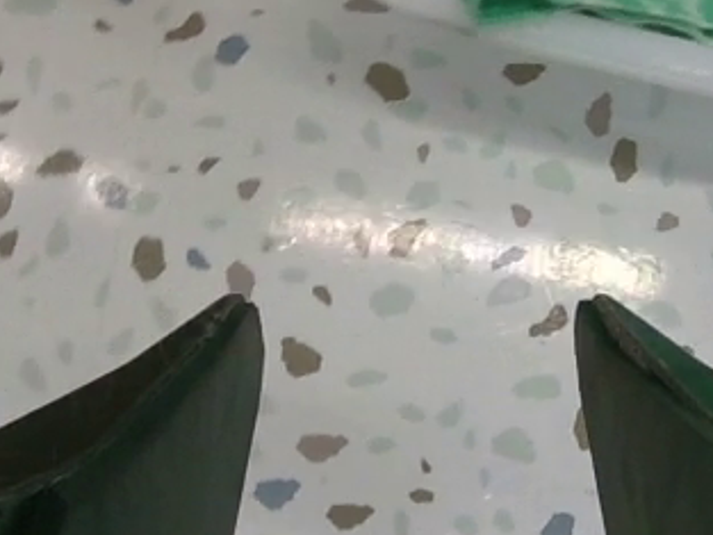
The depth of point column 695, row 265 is 0.393 m.
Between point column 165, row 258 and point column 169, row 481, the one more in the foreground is point column 169, row 481.
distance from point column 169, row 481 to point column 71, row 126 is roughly 0.325 m
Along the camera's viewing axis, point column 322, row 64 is 0.399 m out.
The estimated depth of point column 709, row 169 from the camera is 0.396 m.
